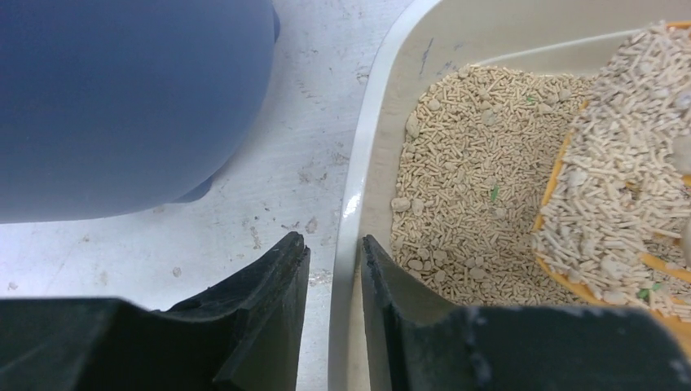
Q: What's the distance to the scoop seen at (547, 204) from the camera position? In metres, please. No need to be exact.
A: 0.14 m or so.
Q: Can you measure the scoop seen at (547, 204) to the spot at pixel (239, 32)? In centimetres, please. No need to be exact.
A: 15 cm
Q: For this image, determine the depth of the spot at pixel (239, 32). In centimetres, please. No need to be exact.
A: 16 cm or so.
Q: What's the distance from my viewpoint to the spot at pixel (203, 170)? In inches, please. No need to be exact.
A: 8 in from the camera.
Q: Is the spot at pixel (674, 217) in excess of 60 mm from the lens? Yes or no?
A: yes
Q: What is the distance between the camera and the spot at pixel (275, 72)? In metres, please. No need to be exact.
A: I'd say 0.24 m.
